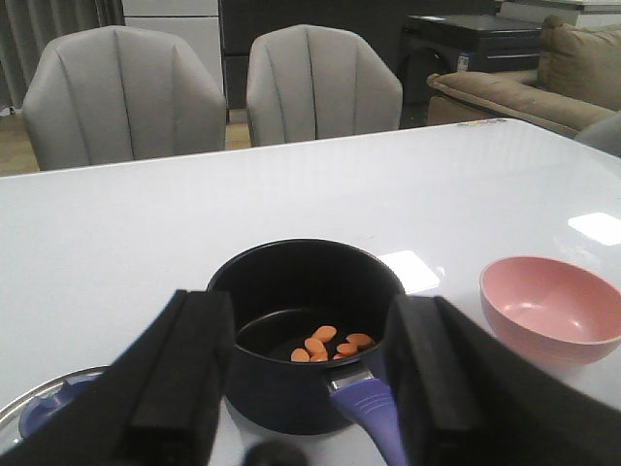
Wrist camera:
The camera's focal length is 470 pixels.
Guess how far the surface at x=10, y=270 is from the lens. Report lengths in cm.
That's 57.1 cm.
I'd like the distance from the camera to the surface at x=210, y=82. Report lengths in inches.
It's roughly 50.0 in from the lens.
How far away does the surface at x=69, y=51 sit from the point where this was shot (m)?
The surface at x=69, y=51 sits about 1.189 m away.
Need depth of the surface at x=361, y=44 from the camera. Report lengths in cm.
143.0 cm or so.
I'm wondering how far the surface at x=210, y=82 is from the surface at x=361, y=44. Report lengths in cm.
I get 47.5 cm.
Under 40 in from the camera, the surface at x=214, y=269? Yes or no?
Yes.
